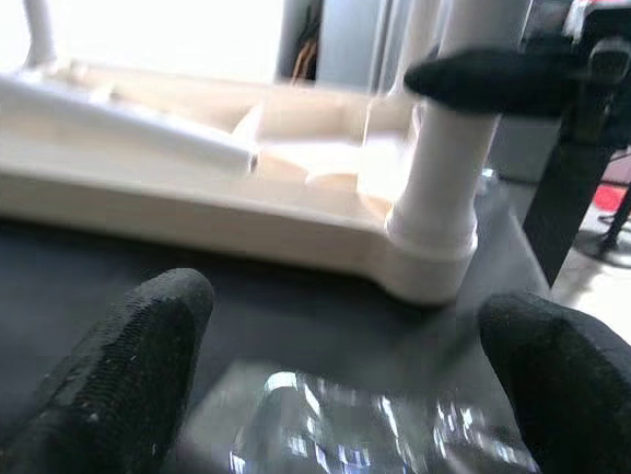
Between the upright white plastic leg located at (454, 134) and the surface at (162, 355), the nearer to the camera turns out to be the surface at (162, 355).
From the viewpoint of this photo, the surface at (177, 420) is 8.1 cm away.
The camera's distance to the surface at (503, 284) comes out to 33.3 cm.
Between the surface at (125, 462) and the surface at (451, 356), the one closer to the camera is the surface at (125, 462).
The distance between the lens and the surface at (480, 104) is 22.2 cm.
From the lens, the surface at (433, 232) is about 26.3 cm away.
